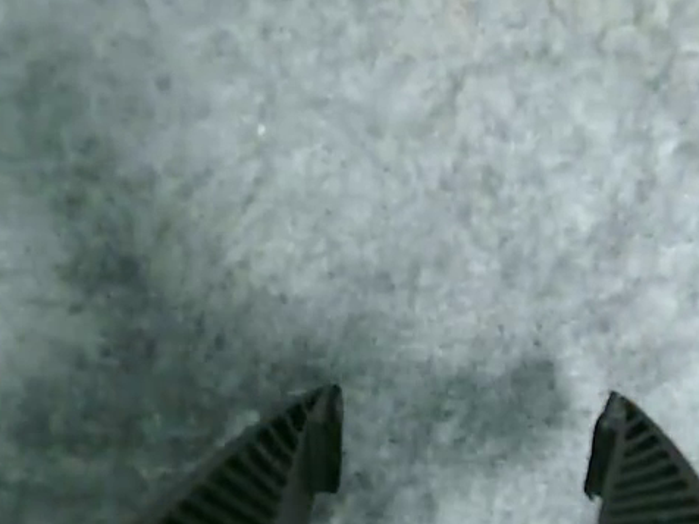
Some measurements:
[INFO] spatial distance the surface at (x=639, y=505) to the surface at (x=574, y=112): 8.1 cm
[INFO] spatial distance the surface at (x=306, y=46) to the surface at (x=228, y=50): 1.7 cm
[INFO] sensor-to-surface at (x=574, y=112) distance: 13.6 cm
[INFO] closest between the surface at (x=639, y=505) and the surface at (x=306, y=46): The surface at (x=639, y=505)
